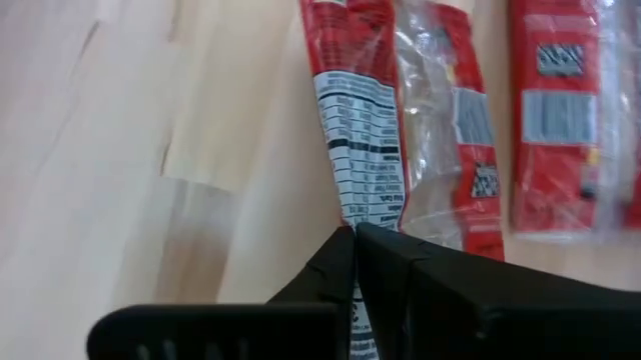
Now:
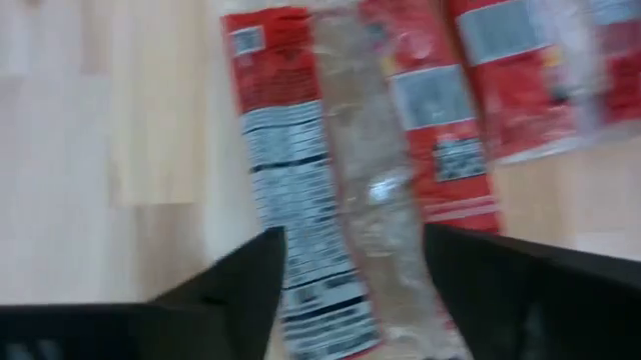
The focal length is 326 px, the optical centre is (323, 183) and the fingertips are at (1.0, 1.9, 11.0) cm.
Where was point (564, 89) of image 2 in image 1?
[594, 187]
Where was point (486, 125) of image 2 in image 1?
[515, 199]
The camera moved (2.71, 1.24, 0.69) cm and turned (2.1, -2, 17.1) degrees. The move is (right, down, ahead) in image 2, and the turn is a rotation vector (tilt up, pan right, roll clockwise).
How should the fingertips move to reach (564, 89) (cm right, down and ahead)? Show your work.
In image 1: (594, 187)
Lens distortion: small
Corrected for the turn = (594, 187) rotated by (-2.1, 2, -17.1) degrees = (603, 115)
Disparity in x = 603 - 564 = 39 px
Pixels from centre = 603 - 323 = 280 px
Depth = (focal length * move right - pixels from centre * move ahead) / disparity = (326 * 2.71 - 280 * 0.69) / 39 = (883.46 - 193.2) / 39 = 690.26 / 39 = 17.7 cm
Right of the camera ≈ 13.3 cm
Down from the camera ≈ -5.2 cm
From the fingertips = (right, down, depth) - fingertips = (13.3, -5.2, 17.7) - (1.0, 1.9, 11.0) = (12.3, -7.1, 6.7) cm
If I closed now, would that point be between the fingertips? no
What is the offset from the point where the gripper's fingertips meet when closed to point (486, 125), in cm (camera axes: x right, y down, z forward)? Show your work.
In image 1: (515, 199)
Lens distortion: small
Corrected for the turn = (515, 199) rotated by (-2.1, 2, -17.1) degrees = (528, 151)
Disparity in x = 528 - 486 = 42 px
Pixels from centre = 528 - 323 = 205 px
Depth = (focal length * move right - pixels from centre * move ahead) / disparity = (326 * 2.71 - 205 * 0.69) / 42 = (883.46 - 141.45) / 42 = 742.01 / 42 = 17.7 cm
Right of the camera = (x - centre x) * depth / focal length = (486 - 323) * 17.7 / 326 = 8.8 cm
Down from the camera = (y - centre y) * depth / focal length = (125 - 183) * 17.7 / 326 = -3.1 cm
From the fingertips = (right, down, depth) - fingertips = (8.8, -3.1, 17.7) - (1.0, 1.9, 11.0) = (7.8, -5.0, 6.7) cm
If I closed now, would that point be between the fingertips? no
